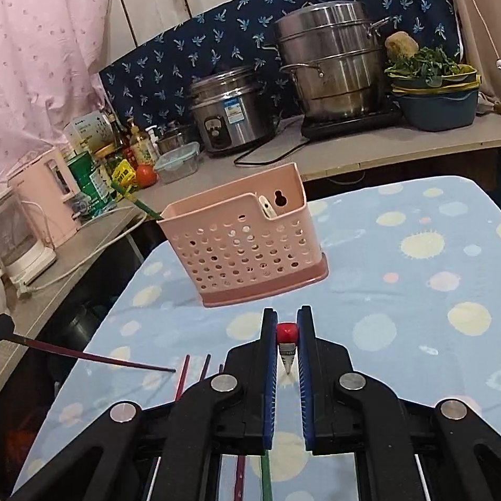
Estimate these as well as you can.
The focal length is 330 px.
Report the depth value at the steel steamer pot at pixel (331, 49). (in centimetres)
71.2
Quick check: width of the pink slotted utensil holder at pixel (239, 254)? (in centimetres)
17.9
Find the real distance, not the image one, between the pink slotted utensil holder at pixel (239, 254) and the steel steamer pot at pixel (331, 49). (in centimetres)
60.3
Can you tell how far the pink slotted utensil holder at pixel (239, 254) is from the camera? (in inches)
15.8
